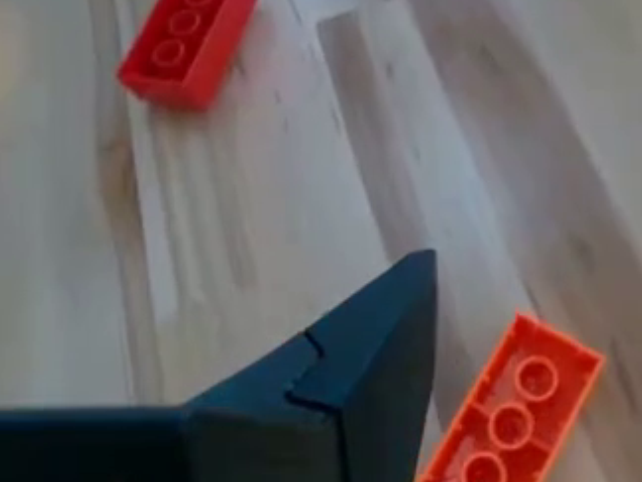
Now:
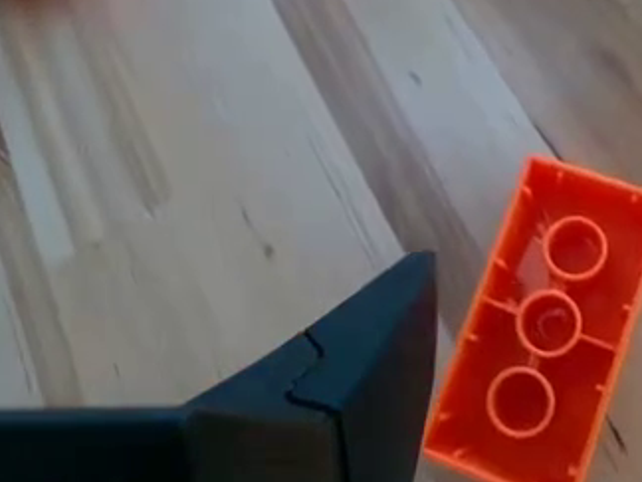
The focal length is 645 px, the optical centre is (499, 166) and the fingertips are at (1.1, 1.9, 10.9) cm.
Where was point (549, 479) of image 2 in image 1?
out of view
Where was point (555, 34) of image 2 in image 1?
[544, 215]
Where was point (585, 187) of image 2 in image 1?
[549, 339]
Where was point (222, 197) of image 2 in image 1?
[294, 288]
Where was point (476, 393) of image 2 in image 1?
[454, 466]
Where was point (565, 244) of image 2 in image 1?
[530, 375]
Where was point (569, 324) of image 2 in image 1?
[523, 429]
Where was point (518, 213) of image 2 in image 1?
[502, 347]
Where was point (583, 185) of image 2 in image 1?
[548, 337]
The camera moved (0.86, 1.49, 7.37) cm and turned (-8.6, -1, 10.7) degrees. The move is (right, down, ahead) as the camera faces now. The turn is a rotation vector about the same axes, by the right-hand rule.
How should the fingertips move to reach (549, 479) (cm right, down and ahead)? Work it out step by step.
Match in image 1: out of view, so can't triangulate
Depth by eye ≈ 12.0 cm
Right of the camera = (x - centre x) × depth / focal length = (549 - 499) × 12.0 / 645 = 0.9 cm
Down from the camera = (y - centre y) × depth / focal length = (479 - 166) × 12.0 / 645 = 5.8 cm
Offset = (right, down, depth) - fingertips = (0.9, 5.8, 12.0) - (1.1, 1.9, 10.9) = (-0.2, 3.9, 1.1) cm
If I closed now, would that point be between the fingertips? no
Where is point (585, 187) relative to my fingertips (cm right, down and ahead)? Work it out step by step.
Match in image 1: (549, 339)
Lens distortion: small
Corrected for the turn = (549, 339) rotated by (8.6, 1, -10.7) degrees = (580, 226)
Parallax in y = 226 - 187 = 39 px
Pixels from centre = 226 - 166 = 60 px
Depth = (focal length × move down - pixels from centre × move ahead) / parallax = (645 × 1.49 - 60 × 7.37) / 39 = (961.05 - 442.2) / 39 = 518.85 / 39 = 13.3 cm
Right of the camera = (x - centre x) × depth / focal length = (585 - 499) × 13.3 / 645 = 1.8 cm
Down from the camera = (y - centre y) × depth / focal length = (187 - 166) × 13.3 / 645 = 0.4 cm
Offset = (right, down, depth) - fingertips = (1.8, 0.4, 13.3) - (1.1, 1.9, 10.9) = (0.7, -1.5, 2.4) cm
If I closed now, would that point be between the fingertips? no
